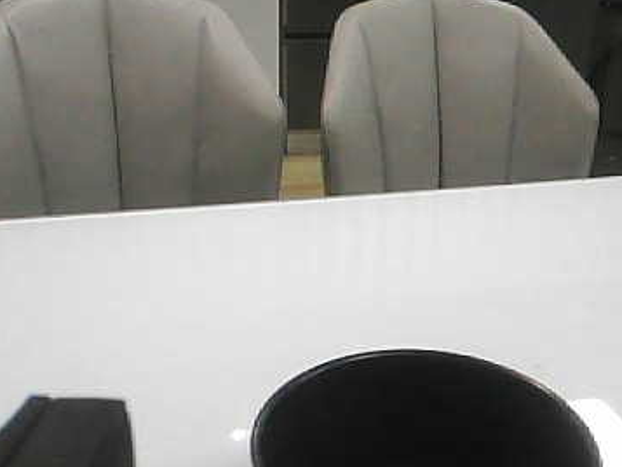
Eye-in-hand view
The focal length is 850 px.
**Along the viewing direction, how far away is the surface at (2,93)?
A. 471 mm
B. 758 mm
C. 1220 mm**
C. 1220 mm

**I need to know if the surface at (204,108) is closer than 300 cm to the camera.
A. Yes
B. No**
A. Yes

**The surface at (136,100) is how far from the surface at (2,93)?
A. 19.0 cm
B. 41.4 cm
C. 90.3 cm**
A. 19.0 cm

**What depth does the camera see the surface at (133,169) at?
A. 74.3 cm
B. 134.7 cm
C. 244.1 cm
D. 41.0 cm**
B. 134.7 cm

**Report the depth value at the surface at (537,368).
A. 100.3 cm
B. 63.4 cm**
B. 63.4 cm

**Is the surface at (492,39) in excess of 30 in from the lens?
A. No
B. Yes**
B. Yes

